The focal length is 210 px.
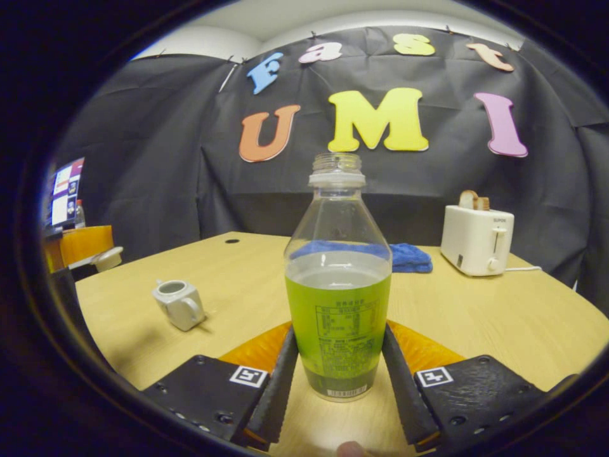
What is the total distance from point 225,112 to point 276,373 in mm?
1323

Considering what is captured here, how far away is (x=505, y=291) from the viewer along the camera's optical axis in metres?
0.239

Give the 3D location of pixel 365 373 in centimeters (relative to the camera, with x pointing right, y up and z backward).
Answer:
(3.6, -10.8, -10.1)

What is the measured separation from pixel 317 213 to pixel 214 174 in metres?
1.045

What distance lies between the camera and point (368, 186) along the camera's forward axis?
0.659 metres

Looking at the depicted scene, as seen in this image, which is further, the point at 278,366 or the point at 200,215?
the point at 200,215

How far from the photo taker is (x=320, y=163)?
0.360 feet

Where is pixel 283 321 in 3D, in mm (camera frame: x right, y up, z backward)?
(-30, -134, -244)

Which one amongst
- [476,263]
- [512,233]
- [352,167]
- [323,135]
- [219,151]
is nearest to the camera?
[352,167]

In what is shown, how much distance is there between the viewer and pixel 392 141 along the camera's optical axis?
602mm

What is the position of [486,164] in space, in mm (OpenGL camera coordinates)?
(534, 246, -426)

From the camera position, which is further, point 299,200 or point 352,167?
point 299,200

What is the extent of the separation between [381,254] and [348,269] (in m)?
0.020

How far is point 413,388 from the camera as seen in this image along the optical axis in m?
0.050

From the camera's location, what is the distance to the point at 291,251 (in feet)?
0.351

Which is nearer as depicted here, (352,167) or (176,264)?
(352,167)

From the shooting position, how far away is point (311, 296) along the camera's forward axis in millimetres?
96

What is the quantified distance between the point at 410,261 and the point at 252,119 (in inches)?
39.07

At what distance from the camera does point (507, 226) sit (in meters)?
0.270

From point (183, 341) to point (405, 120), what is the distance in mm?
844

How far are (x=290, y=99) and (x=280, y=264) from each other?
835 mm

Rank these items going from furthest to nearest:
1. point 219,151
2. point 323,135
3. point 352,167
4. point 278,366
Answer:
point 219,151 → point 323,135 → point 352,167 → point 278,366

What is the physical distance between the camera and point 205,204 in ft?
3.326
